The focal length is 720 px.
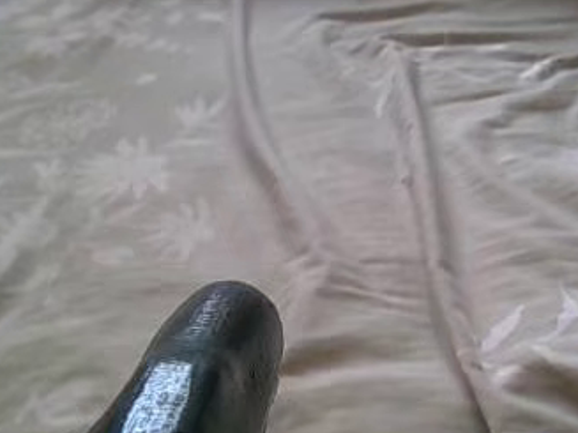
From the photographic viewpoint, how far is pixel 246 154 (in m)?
0.613

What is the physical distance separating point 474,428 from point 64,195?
1.278ft

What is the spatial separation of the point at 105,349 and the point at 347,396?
160mm

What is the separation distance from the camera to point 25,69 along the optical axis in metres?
0.799

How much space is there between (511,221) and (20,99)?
499 mm

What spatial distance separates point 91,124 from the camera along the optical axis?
691 mm

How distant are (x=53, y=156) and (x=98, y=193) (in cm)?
8.2

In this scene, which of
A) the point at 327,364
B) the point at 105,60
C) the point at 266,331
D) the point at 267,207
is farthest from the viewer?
the point at 105,60

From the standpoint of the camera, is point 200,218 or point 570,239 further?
point 200,218

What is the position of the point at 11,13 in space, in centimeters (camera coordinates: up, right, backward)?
(23.9, -32.7, -93.0)

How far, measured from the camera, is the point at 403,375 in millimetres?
390

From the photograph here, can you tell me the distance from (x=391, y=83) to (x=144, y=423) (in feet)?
2.091

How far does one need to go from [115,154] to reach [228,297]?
1.862 feet

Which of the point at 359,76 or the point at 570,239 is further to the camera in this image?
the point at 359,76

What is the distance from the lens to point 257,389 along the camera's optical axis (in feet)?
0.290

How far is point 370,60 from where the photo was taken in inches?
28.34

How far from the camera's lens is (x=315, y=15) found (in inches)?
32.22

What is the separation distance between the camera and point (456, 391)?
1.224ft

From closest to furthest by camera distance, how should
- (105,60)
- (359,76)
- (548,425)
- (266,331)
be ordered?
(266,331), (548,425), (359,76), (105,60)

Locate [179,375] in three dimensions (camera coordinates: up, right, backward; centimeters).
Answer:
(-1.6, -1.1, -7.2)

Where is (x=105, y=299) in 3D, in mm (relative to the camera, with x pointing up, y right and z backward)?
(-57, -121, -489)

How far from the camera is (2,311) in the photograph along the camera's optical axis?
494 millimetres
